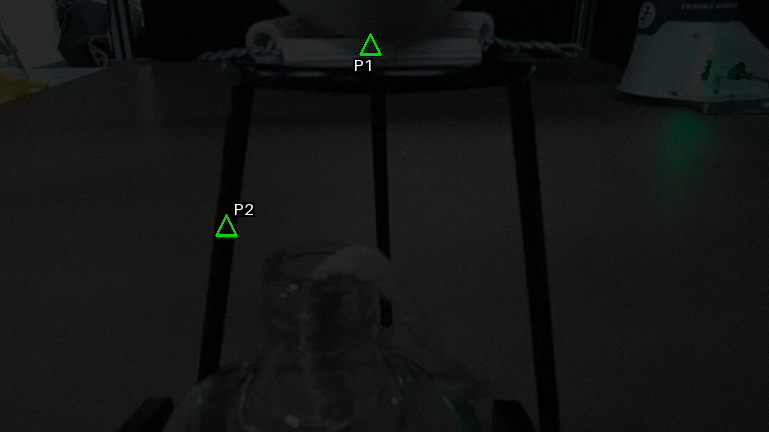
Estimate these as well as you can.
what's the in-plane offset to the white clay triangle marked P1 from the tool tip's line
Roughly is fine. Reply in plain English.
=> Just 0.01 metres to the right and 0.10 metres up.
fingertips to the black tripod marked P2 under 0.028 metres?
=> no
